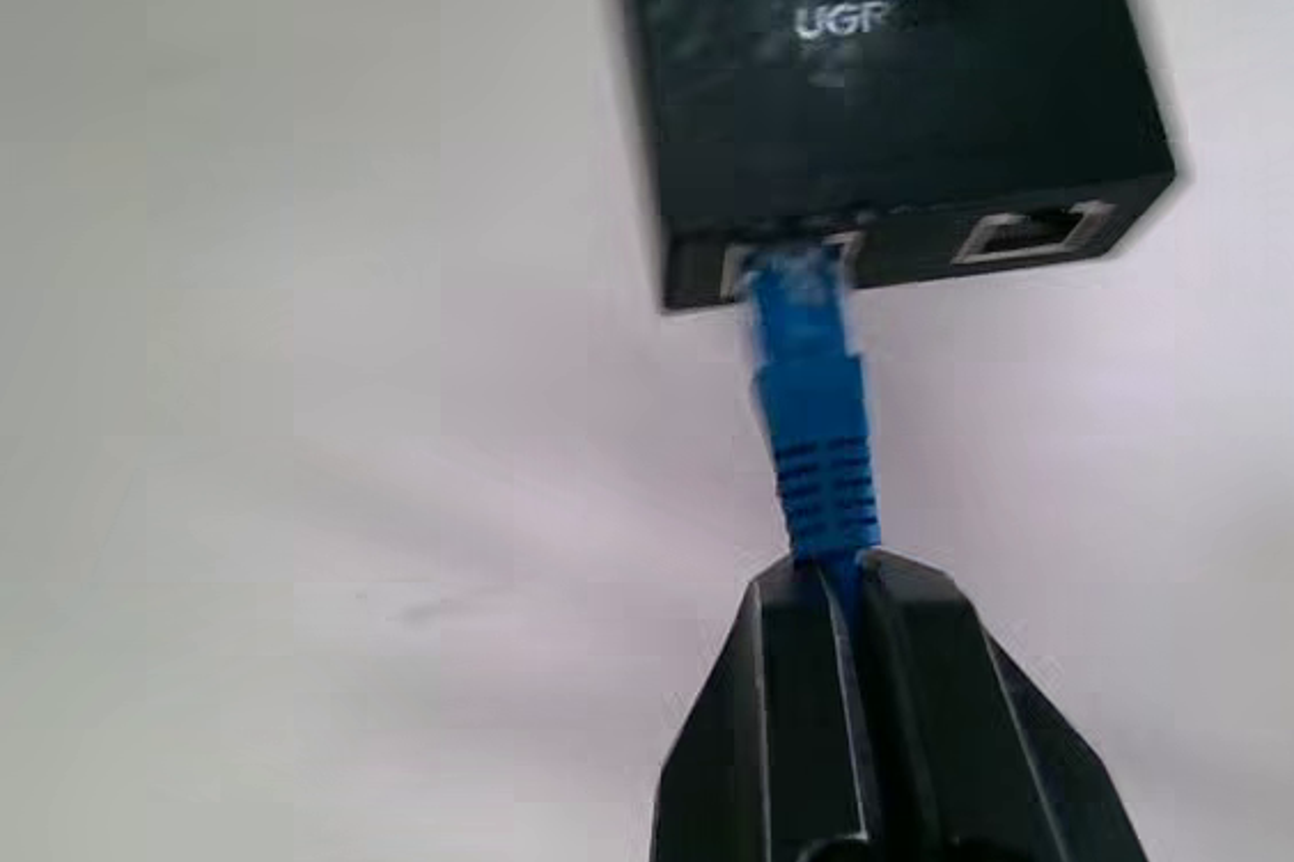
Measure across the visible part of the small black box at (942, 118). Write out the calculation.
True size ≈ 5.2 cm
Edges: (648, 153), (1151, 94)
Apparent size = √((1151 − 648)² + (153 − 94)²) = 506 px
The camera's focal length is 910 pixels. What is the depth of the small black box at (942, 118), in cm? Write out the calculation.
Depth = focal length × true size ÷ apparent size = 910 × 5.2 ÷ 506 = 9.4 cm
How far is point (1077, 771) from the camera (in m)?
0.066
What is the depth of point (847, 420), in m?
0.090
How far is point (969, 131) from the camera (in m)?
0.090
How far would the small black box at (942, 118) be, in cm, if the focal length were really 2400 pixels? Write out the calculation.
Depth = focal length × true size ÷ apparent size = 2400 × 5.2 ÷ 506 = 24.7 cm
